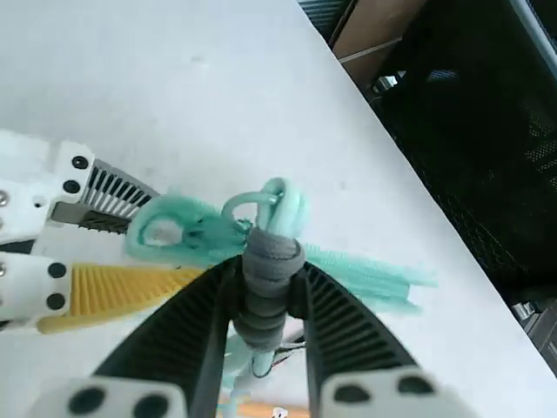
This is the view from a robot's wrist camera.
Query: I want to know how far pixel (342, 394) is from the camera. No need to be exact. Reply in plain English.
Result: The camera is separated from pixel (342, 394) by 8 centimetres.
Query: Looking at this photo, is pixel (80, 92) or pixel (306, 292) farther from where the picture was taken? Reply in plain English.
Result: Between pixel (80, 92) and pixel (306, 292), the greater distance from the camera belongs to pixel (80, 92).
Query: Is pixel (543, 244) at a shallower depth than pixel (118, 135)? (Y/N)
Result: N
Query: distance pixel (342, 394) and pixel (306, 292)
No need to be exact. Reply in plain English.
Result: The distance of pixel (342, 394) from pixel (306, 292) is about 4 centimetres.
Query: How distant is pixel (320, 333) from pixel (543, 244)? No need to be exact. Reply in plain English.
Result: Straight-line distance, pixel (543, 244) to pixel (320, 333): 64 centimetres.
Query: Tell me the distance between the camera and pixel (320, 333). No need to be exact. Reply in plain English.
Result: The photo places pixel (320, 333) at a depth of 10 centimetres.
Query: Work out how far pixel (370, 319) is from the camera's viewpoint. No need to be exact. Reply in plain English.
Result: Pixel (370, 319) sits 10 centimetres from the camera.
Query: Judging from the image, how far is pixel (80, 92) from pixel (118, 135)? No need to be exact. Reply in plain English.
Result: Taking depth into account, pixel (80, 92) and pixel (118, 135) are 5 centimetres apart.
